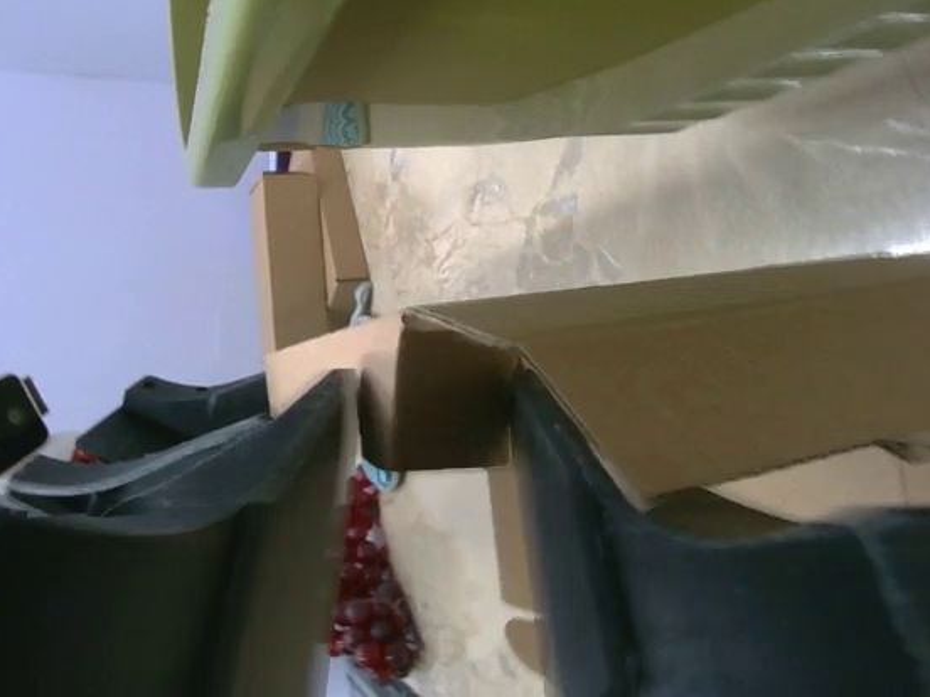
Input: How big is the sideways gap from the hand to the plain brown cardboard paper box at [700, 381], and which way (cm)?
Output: 4.6 cm right
